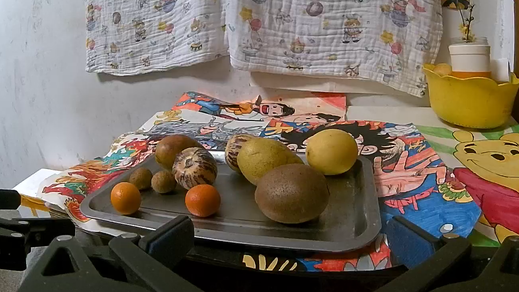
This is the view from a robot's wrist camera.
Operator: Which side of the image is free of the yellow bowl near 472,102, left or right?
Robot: Left
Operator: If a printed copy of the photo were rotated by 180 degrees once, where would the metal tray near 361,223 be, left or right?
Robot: Left
